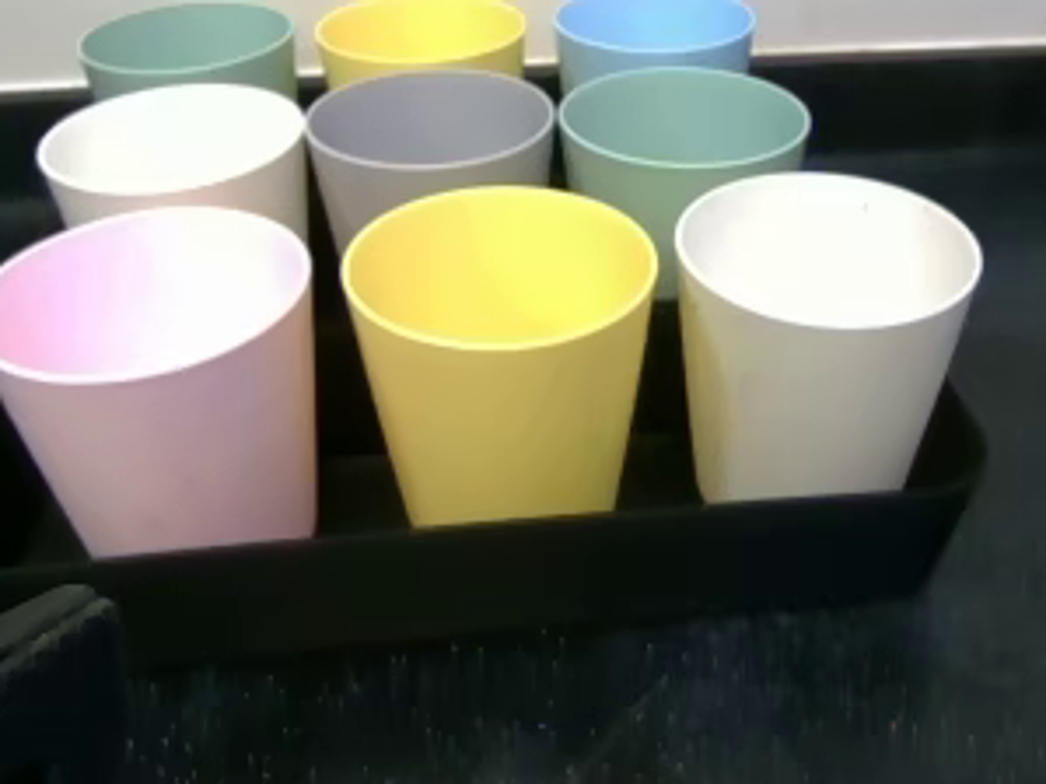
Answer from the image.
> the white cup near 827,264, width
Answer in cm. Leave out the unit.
6.3
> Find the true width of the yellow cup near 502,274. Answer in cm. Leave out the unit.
6.3
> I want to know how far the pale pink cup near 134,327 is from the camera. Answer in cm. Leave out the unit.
29.0
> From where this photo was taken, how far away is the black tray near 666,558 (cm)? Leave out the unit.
27.5
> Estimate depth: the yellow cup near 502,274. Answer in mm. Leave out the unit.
305
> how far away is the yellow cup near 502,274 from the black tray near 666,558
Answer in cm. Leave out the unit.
8.7
